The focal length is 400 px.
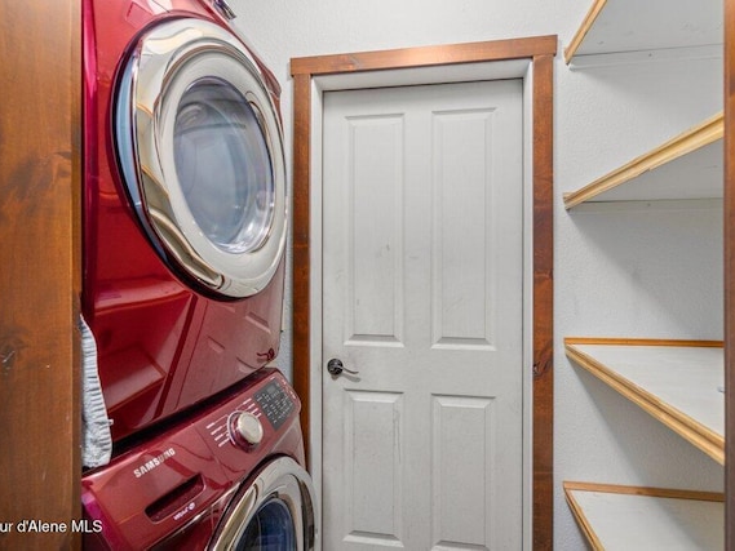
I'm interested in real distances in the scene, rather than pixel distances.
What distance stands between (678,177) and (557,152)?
480 millimetres

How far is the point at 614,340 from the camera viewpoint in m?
1.29

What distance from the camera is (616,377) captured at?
95 centimetres

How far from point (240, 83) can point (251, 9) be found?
3.19 feet

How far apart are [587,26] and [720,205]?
0.70 meters

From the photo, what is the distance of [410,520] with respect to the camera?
1484 mm

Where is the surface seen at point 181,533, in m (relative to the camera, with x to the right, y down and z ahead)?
(-0.28, 0.39, 0.61)

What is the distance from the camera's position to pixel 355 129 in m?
1.56

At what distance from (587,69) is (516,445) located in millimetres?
1328

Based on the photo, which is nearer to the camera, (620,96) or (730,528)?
(730,528)

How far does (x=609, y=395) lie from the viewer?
1296 mm

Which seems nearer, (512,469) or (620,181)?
(620,181)

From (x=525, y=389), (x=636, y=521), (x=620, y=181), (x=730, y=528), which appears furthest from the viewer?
(x=525, y=389)

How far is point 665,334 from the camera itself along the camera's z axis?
4.14 ft

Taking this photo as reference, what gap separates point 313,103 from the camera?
1.51 meters

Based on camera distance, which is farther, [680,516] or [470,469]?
[470,469]

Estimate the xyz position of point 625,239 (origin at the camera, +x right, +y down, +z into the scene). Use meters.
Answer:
(0.85, -0.12, 1.29)

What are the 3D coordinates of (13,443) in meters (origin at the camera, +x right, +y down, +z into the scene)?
(-0.36, 0.17, 0.41)

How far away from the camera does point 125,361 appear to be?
0.57 meters

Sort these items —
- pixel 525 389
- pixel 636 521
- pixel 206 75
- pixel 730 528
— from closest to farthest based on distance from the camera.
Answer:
1. pixel 730 528
2. pixel 206 75
3. pixel 636 521
4. pixel 525 389

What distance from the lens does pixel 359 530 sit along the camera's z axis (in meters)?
1.53

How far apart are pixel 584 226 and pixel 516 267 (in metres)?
0.26

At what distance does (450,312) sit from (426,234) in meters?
0.31
